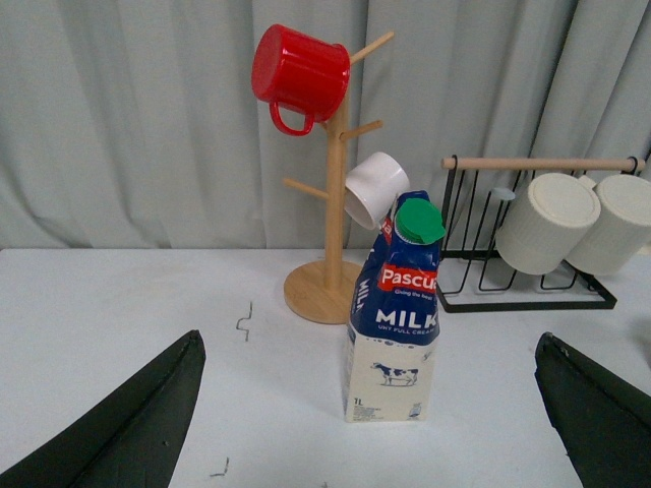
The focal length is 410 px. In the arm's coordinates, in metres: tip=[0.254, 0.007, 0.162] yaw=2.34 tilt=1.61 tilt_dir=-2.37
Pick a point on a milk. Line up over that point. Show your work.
Milk: pixel (395, 314)
Spot straight below the gripper: below the image
Error right in the image: about 0.045 m
Error up in the image: about 0.154 m
Image right, in the arm's axes = (cos(yaw), sin(yaw)) = (cos(2.34), sin(2.34)) = (-0.696, 0.718)
Image up, in the arm's axes = (-sin(yaw), cos(yaw)) = (-0.718, -0.696)
Move = error right * image right + error up * image up = 0.045 * (-0.696, 0.718) + 0.154 * (-0.718, -0.696) = (-0.142, -0.075) m
Target = tip + move = (0.254, 0.007) + (-0.142, -0.075) = (0.112, -0.068) m
Length of the move = sqrt((-0.142)^2 + (-0.075)^2) = 0.161 m
Lined up already (within 0.02 m)? 0.161 >= 0.02, so no
